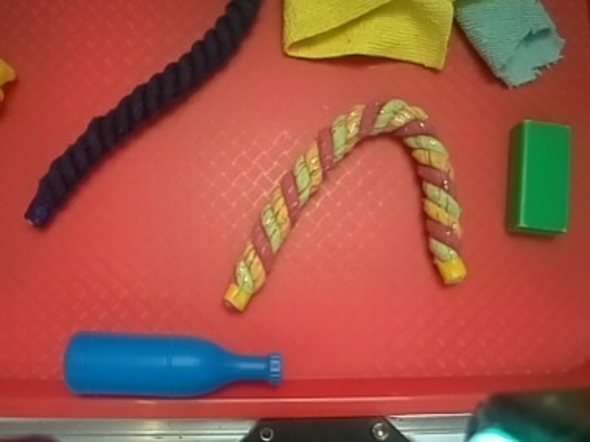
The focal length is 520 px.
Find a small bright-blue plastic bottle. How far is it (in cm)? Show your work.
Pixel: (168, 368)
Opposite edges: (64, 363), (282, 371)
Size in pixels = sqrt((282 - 64)**2 + (371 - 363)**2) = 218 px
Actual size ~ 10.6 cm
Depth = focal length * actual size / size in pixels = 520 * 10.6 / 218 = 25.3 cm
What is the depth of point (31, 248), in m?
0.275
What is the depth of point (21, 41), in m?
0.280
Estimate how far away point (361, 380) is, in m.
0.272
